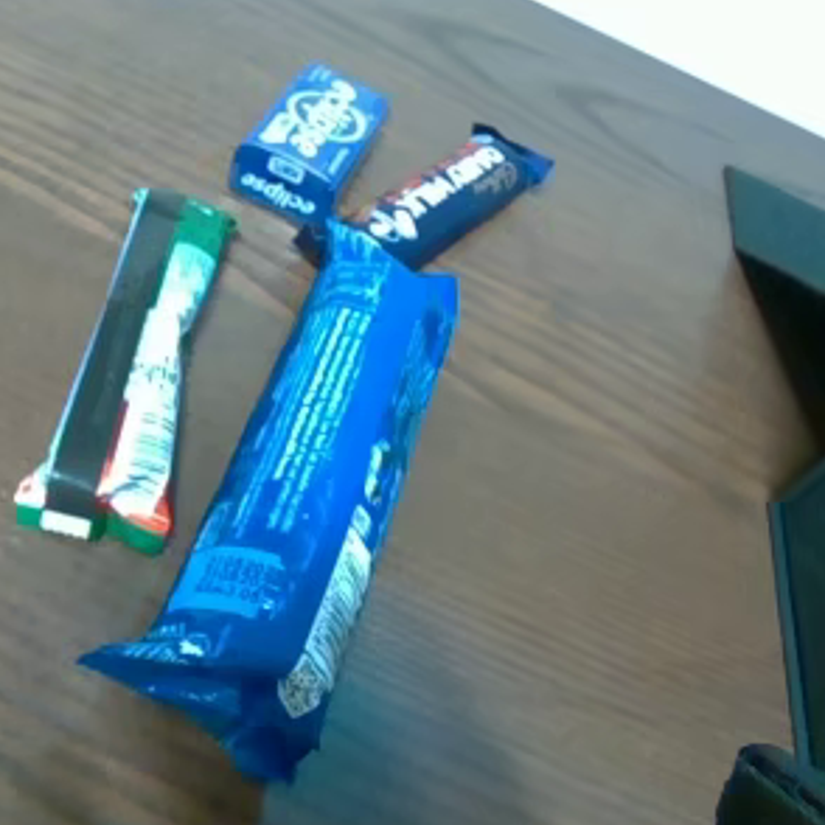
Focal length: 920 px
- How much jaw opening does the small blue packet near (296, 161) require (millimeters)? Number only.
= 38
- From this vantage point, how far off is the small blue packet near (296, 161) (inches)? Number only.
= 12.9
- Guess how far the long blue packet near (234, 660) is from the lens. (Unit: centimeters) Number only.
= 18.8
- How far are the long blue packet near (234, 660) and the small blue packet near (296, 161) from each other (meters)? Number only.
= 0.206
